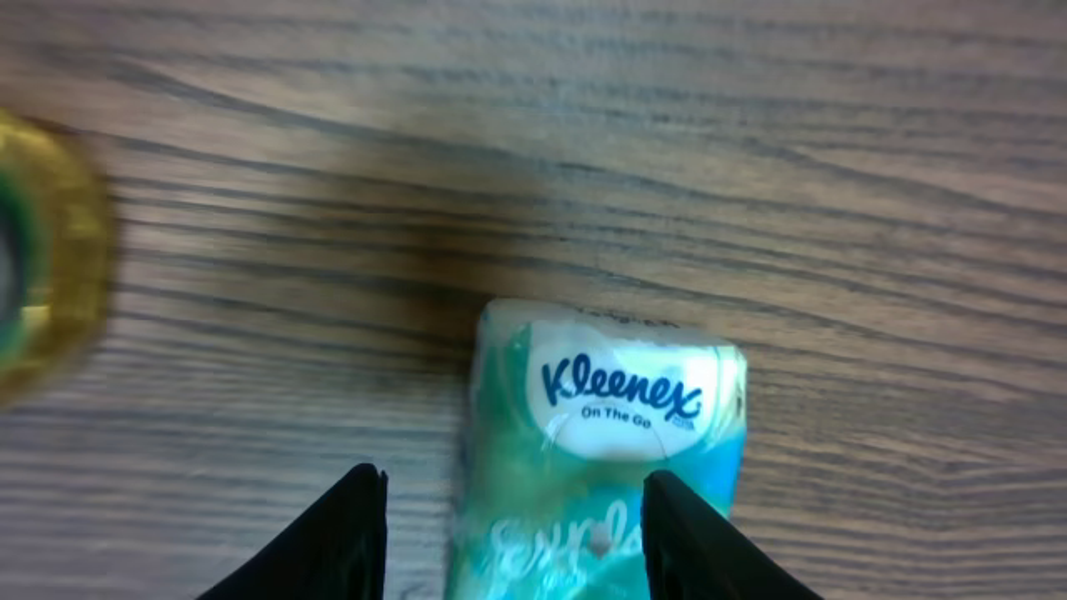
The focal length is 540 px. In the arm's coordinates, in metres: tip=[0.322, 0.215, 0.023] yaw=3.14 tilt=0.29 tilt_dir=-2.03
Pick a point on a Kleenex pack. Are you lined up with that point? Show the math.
Kleenex pack: at (609, 400)
Going straight down, the gripper lands at: (522, 475)
Error right in the image ≈ 0.017 m
Error up in the image ≈ 0.014 m
Image right, in the arm's axes = (cos(yaw), sin(yaw)) = (cos(3.14), sin(3.14)) = (-1.000, 0.002)
Image up, in the arm's axes = (-sin(yaw), cos(yaw)) = (-0.002, -1.000)
Move = error right × image right + error up × image up = 0.017 × (-1.000, 0.002) + 0.014 × (-0.002, -1.000) = (-0.017, -0.014) m
Goal = tip + move = (0.322, 0.215) + (-0.017, -0.014) = (0.305, 0.201) m
Distance to move = √((-0.017)² + (-0.014)²) = 0.022 m
Lined up (within 0.02 m)? 0.022 ≥ 0.02, so no
